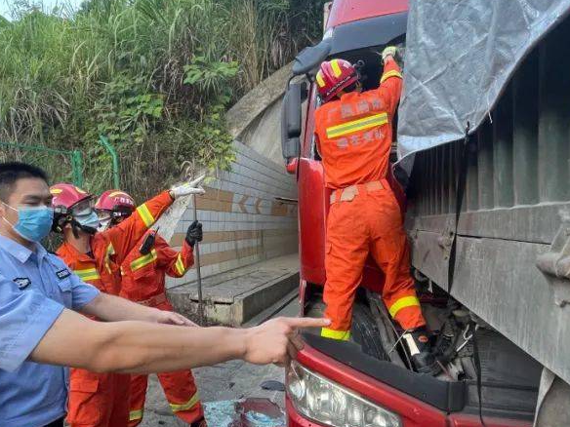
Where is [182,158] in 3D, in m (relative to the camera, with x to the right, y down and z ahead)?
(-1.64, -0.87, 7.48)

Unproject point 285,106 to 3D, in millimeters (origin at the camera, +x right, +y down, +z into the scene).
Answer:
(-19, -748, 3483)

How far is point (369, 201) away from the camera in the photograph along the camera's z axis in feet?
9.46

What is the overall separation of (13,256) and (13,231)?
0.18 metres

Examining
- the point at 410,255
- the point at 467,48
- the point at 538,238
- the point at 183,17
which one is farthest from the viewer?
the point at 183,17

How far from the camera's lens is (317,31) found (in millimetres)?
12338

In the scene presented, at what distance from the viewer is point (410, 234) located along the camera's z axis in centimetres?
297

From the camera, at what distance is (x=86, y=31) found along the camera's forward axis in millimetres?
7920

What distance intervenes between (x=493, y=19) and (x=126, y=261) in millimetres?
2847

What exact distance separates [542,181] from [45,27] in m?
8.78

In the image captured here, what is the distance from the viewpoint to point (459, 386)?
1.73 metres

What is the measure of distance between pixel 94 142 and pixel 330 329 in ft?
18.8

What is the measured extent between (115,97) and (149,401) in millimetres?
5116

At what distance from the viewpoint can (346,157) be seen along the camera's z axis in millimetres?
3042

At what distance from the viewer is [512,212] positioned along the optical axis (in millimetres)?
1401

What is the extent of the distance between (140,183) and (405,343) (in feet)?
18.6

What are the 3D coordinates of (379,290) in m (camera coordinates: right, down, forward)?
(0.55, 0.47, 3.14)

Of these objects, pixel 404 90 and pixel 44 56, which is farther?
pixel 44 56

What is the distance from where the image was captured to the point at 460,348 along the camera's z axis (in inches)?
88.7

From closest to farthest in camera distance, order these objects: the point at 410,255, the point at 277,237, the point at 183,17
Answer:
the point at 410,255, the point at 183,17, the point at 277,237

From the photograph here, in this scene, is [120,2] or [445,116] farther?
[120,2]

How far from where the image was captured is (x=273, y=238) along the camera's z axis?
1049cm

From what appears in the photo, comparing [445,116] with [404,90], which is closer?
[445,116]
